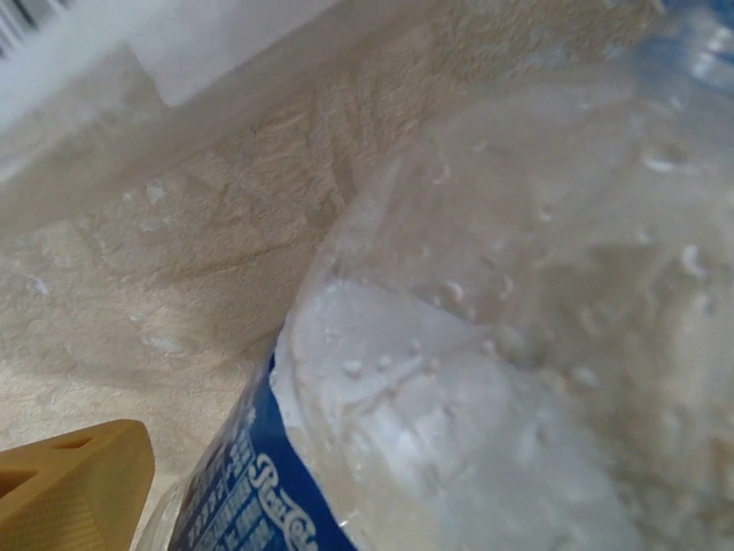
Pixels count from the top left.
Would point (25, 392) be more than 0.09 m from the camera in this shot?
Yes
